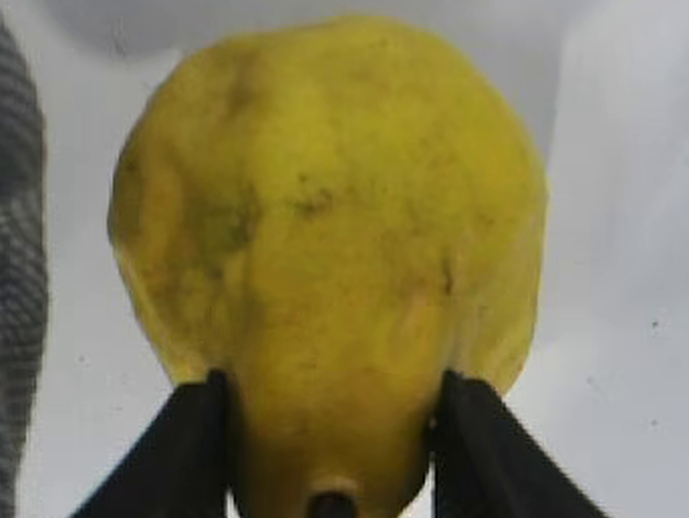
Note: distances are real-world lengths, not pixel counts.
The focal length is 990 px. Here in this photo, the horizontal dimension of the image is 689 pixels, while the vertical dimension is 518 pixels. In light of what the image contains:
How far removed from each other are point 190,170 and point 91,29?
0.234ft

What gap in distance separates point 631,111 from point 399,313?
0.272 ft

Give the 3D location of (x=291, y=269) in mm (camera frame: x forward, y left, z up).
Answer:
(113, 6, -1)

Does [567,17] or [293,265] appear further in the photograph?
[567,17]

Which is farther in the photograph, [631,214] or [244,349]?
[631,214]

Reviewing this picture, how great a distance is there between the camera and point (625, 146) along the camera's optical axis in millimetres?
177

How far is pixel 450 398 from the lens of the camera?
11.0 centimetres

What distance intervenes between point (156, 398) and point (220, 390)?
0.086 metres

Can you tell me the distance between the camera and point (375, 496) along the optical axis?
11.4 cm

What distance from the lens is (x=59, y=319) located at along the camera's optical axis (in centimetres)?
19.4

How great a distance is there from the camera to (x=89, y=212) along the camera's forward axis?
0.617ft

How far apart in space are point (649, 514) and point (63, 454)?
4.56 inches

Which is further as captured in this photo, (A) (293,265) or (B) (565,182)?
(B) (565,182)

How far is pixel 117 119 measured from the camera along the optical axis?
184 mm

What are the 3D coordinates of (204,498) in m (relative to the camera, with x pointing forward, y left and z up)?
(0.099, 0.014, -0.024)

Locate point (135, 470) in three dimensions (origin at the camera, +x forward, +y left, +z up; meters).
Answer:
(0.095, 0.020, -0.020)

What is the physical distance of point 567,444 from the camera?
0.191 meters

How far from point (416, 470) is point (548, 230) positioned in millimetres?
77

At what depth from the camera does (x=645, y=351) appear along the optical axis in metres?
0.185

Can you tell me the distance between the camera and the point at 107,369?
0.641ft
